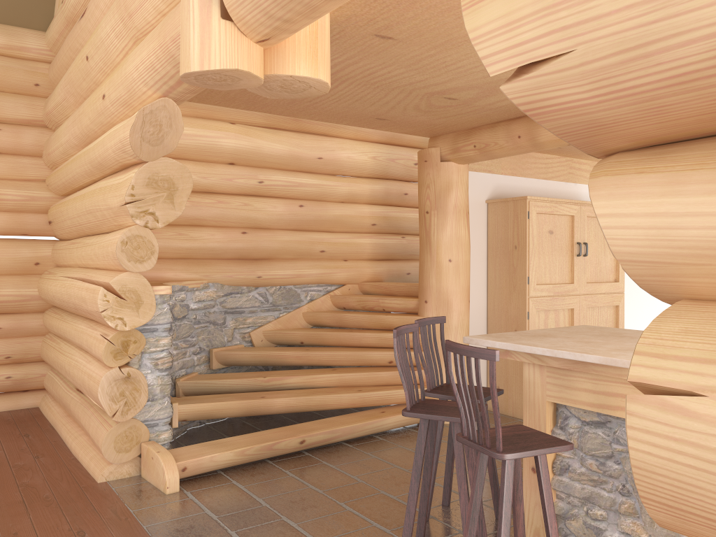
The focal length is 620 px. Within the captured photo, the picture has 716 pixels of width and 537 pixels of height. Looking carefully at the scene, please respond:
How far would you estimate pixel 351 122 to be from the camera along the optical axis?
19.4 feet

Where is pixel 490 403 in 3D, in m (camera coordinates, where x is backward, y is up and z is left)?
(-7.08, -1.54, -1.51)

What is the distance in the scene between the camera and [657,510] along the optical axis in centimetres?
115

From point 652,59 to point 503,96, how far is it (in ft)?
13.3

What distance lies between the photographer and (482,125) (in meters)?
6.07

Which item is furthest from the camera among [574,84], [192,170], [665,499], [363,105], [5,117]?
[5,117]

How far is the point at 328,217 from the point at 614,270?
11.6ft

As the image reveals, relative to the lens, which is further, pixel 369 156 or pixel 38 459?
pixel 369 156

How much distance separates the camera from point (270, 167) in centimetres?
695

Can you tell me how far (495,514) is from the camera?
4110 mm

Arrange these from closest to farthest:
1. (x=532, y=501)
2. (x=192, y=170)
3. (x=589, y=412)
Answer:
(x=589, y=412) → (x=532, y=501) → (x=192, y=170)

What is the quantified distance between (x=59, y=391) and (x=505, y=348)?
198 inches

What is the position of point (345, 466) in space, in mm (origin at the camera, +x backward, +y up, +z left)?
(-5152, -1647, 107)

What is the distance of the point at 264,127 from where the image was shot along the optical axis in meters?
6.95

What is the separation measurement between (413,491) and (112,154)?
3223mm

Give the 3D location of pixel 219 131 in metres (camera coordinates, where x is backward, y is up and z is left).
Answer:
(-6.48, 1.44, 1.44)

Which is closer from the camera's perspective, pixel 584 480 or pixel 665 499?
pixel 665 499

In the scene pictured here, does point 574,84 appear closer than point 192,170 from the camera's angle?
Yes

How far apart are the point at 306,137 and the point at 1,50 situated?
3.56 meters

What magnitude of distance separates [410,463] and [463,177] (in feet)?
9.87

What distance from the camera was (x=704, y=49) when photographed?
1035 mm

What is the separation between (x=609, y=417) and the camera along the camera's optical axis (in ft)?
10.3

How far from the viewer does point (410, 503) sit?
3546 millimetres
